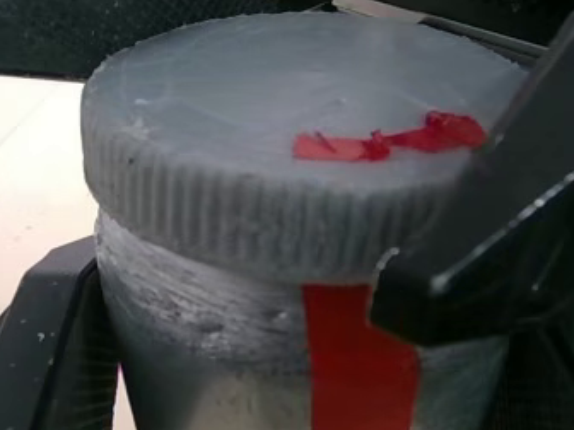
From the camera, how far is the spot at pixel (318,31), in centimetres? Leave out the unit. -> 8.4
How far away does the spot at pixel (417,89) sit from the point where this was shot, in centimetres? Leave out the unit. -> 7.3
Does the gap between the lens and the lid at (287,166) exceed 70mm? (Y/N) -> N.
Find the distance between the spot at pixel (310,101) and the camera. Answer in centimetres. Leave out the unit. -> 6.8
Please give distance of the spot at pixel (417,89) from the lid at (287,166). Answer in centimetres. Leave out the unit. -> 2.3
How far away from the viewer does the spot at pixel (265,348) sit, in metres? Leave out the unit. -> 0.064
